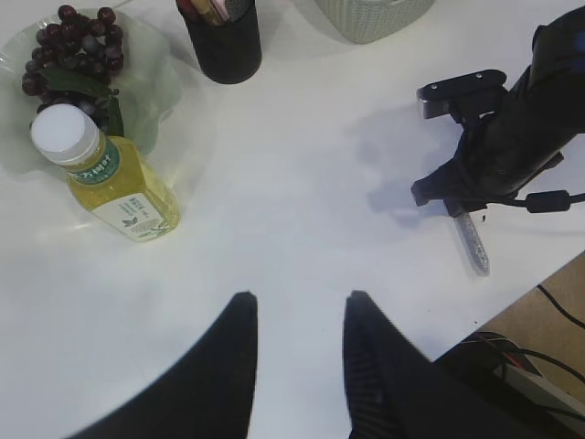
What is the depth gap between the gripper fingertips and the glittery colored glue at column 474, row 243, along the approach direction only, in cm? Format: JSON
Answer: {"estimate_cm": 33.6}
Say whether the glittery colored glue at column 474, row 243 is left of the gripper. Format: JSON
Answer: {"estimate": false}
